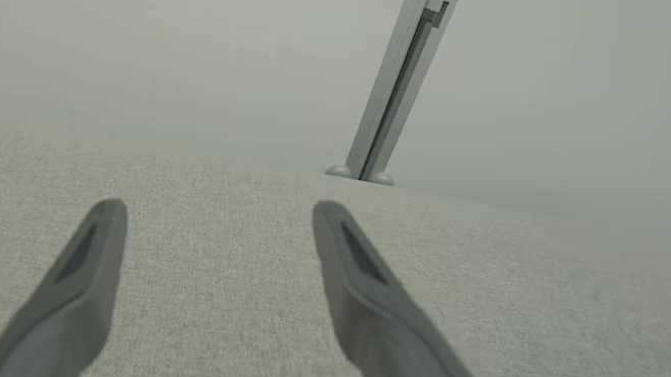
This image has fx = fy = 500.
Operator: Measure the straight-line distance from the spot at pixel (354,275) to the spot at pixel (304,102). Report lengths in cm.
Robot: I'd say 67 cm.
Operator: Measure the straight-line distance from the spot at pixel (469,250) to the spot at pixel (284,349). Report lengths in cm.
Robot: I'd say 20 cm.
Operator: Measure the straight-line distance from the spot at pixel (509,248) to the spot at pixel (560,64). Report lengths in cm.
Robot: I'd say 44 cm.
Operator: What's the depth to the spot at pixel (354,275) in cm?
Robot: The depth is 8 cm.
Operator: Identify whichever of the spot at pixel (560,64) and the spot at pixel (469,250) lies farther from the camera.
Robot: The spot at pixel (560,64) lies farther out.
